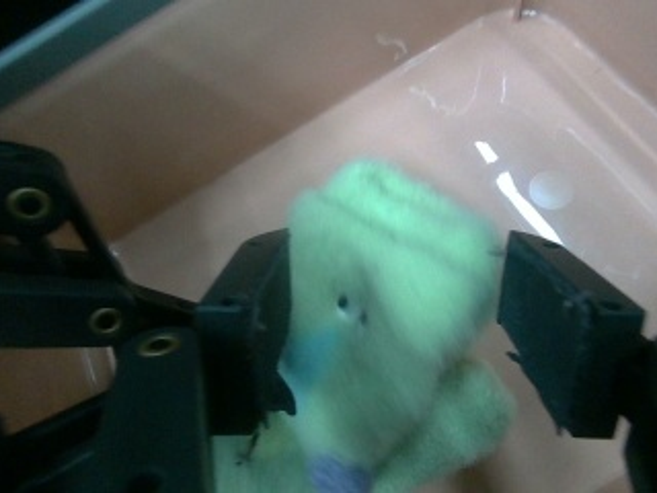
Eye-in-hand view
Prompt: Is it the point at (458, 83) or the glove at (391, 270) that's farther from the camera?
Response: the point at (458, 83)

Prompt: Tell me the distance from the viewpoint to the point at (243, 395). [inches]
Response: approximately 2.9 inches

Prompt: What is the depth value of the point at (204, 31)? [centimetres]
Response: approximately 14.8 centimetres

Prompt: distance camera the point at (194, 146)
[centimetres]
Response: approximately 18.3 centimetres

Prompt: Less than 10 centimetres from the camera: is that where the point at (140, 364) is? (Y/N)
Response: Y

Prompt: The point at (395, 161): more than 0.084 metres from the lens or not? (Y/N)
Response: Y

